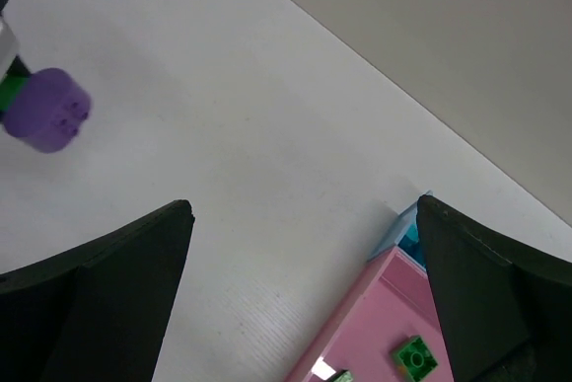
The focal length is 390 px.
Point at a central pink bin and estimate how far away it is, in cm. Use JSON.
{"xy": [387, 308], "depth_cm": 40.7}
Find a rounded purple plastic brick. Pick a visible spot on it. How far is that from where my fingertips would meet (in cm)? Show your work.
Where the fingertips would meet: pixel (303, 206), depth ≈ 14.9 cm
Rounded purple plastic brick: pixel (46, 114), depth ≈ 29.4 cm
Forward = object depth - fingertip depth = 29.4 - 14.9 = 14.5 cm
Right of the fingertips ≈ -20.1 cm
Down from the fingertips ≈ -5.1 cm
Distance = sqrt(forward^2 + right^2 + down^2) = sqrt(14.5^2 + (-20.1)^2 + (-5.1)^2) = 25.3 cm
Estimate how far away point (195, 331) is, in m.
0.356
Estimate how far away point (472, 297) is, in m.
0.096
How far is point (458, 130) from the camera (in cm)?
53.6
